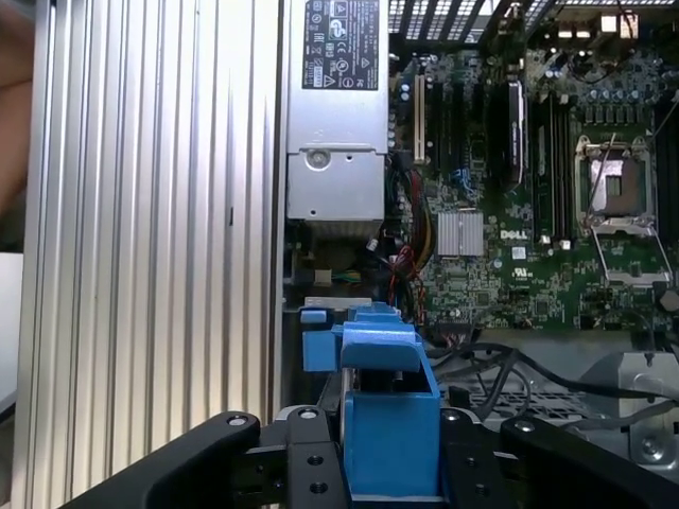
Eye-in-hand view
Q: dist pixel x=35, y=351 to the blue carrier near x=387, y=423?
a: 46 cm
b: 30 cm
A: a
Q: Measure how far pixel x=404, y=110 and pixel x=488, y=472 are from each other.
a: 67 cm
b: 38 cm
A: b
Q: the camera and pixel x=324, y=39 more than 10 cm apart?
a: Yes
b: No
A: a
Q: What is the distance between the camera and the blue carrier near x=387, y=423?
a: 10 cm
b: 19 cm
A: a
Q: Ranking pixel x=488, y=472 and pixel x=35, y=351 by distance from the camera, which comes out farther?
a: pixel x=488, y=472
b: pixel x=35, y=351
A: b
Q: Give me the depth of pixel x=85, y=419.
a: 82 cm
b: 42 cm
c: 11 cm
d: 21 cm
A: b
